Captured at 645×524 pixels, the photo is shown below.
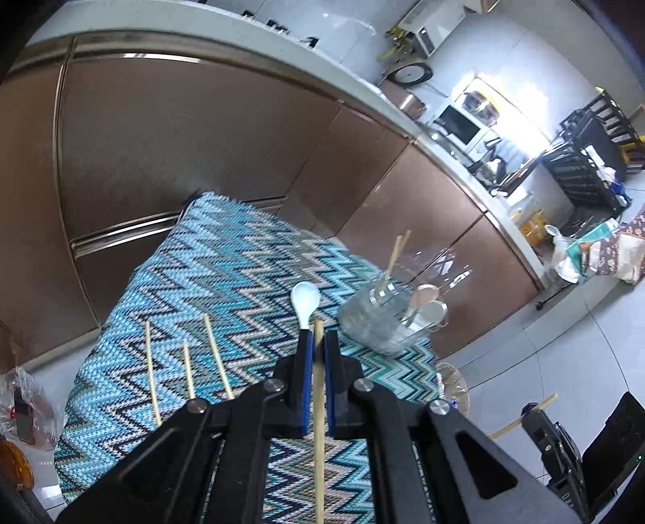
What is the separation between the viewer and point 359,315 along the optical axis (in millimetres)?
387

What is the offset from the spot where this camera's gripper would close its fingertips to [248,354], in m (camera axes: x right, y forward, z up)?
(-0.095, 0.179, -0.076)

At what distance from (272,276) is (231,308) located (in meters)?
0.10

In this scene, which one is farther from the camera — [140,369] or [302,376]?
[140,369]

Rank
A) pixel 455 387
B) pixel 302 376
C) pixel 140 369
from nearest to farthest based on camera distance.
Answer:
pixel 302 376
pixel 140 369
pixel 455 387

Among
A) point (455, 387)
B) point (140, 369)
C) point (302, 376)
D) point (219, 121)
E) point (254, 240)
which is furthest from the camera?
point (455, 387)

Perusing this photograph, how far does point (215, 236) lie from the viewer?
40.4 centimetres

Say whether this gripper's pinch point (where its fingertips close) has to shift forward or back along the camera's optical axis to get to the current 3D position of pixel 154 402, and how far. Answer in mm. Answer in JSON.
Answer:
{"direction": "forward", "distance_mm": 72}

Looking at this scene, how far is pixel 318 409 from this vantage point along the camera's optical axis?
0.11 m

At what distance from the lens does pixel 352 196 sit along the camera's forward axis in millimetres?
1038

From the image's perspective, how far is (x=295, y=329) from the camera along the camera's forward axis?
37.5 cm

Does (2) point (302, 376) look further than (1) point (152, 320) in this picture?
No

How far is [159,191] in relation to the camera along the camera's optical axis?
0.36 metres

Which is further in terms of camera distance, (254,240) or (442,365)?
(442,365)

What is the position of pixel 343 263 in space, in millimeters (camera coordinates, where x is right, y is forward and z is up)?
(52, 538, 17)

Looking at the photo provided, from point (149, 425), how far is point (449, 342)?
1.30 metres

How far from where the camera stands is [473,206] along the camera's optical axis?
88.4cm

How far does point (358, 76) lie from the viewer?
1096 millimetres

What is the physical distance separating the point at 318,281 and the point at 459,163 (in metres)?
0.86

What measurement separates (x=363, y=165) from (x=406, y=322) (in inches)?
26.75

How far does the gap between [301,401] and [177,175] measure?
0.44 metres

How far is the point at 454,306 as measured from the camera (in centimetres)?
106.7

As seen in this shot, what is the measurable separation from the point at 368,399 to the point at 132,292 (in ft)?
1.08

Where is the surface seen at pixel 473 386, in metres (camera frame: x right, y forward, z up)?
(0.735, 0.915, -0.549)

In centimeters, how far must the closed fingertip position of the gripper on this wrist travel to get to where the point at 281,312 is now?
26.0

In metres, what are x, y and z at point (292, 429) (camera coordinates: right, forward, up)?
(-0.009, 0.066, -0.050)

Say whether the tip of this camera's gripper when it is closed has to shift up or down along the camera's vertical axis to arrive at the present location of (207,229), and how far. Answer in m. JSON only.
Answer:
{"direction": "up", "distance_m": 0.109}
